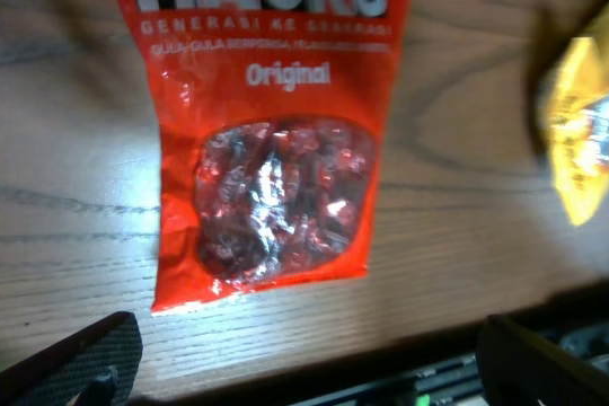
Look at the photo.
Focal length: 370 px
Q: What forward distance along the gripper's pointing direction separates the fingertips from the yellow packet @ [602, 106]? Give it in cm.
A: 11.2 centimetres.
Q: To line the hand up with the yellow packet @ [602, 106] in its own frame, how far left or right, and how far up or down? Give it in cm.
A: To line the gripper up with the yellow packet @ [602, 106] in its own frame, it should move 14.7 centimetres to the right and 3.6 centimetres up.
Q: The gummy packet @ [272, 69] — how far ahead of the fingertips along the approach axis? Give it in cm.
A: Estimated 5.3 centimetres.
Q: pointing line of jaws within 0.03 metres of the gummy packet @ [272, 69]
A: no
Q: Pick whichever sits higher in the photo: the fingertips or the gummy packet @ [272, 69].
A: The gummy packet @ [272, 69] is higher in the photo.
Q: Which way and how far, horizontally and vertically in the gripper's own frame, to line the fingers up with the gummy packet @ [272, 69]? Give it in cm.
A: In the tool frame, pointing the fingers straight at the gummy packet @ [272, 69] calls for a shift of 1.0 centimetres to the left and 5.9 centimetres up.
